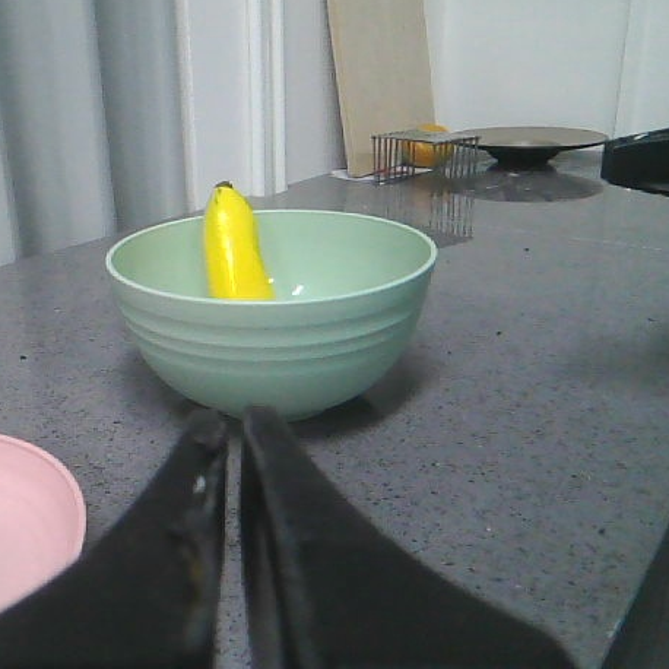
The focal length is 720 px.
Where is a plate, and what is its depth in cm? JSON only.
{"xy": [519, 146], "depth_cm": 114.0}
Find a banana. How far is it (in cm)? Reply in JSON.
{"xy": [237, 275], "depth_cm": 46.9}
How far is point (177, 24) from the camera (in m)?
0.895
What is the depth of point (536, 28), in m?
1.153
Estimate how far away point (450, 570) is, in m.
0.313
